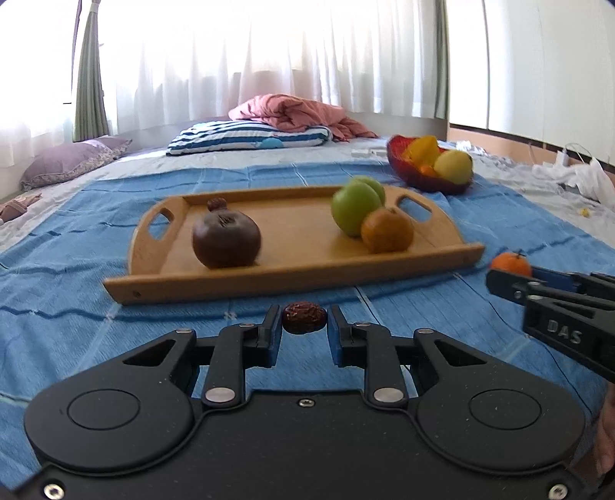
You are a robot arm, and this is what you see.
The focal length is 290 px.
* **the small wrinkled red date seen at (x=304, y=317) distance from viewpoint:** 145 millimetres
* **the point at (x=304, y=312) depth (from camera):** 147 millimetres
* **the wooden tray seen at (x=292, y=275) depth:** 230 millimetres
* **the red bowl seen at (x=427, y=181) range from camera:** 532 millimetres
